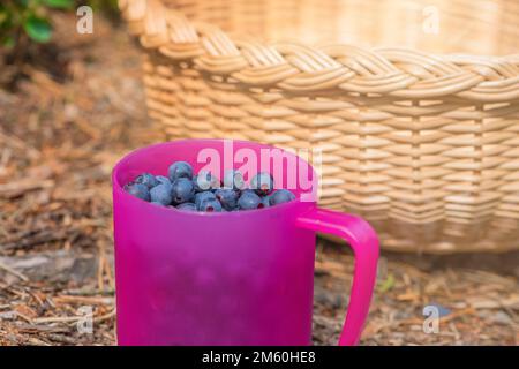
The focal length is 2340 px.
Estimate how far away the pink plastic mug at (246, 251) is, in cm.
98.3
